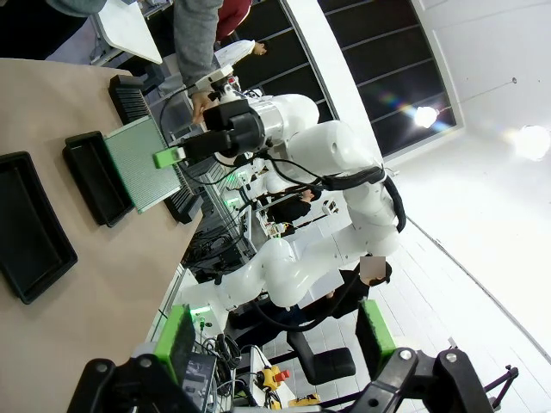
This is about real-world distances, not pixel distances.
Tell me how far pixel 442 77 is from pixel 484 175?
2000 mm

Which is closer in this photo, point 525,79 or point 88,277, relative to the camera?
point 88,277

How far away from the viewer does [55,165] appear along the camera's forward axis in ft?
1.489

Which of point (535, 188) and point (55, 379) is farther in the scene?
point (535, 188)

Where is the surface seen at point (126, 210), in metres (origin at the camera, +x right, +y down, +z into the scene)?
(-0.311, -0.001, 0.601)

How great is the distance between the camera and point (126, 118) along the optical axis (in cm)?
77.7

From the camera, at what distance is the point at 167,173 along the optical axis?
0.438 metres

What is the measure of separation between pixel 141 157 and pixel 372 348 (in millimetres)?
389

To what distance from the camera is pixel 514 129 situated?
329.4 cm

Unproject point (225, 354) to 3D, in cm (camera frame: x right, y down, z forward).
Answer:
(-18.4, 52.7, 104.5)

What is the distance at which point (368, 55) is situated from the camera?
4.422 metres

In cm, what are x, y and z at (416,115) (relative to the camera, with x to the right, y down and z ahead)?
(219.1, -148.3, 435.9)

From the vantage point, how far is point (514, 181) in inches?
118.22

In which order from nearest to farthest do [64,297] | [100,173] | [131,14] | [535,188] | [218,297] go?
[64,297] < [100,173] < [218,297] < [131,14] < [535,188]

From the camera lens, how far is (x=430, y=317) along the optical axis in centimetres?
232.5

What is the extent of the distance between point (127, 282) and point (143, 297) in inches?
1.95

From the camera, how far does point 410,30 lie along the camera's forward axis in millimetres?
4221

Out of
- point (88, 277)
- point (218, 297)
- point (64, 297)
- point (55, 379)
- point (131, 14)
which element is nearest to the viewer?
point (55, 379)

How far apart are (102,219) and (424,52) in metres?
5.430

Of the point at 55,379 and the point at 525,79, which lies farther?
the point at 525,79

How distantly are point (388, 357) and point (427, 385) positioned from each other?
1.9cm

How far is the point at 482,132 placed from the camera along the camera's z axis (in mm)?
4051

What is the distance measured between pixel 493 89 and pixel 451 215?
204.6 centimetres
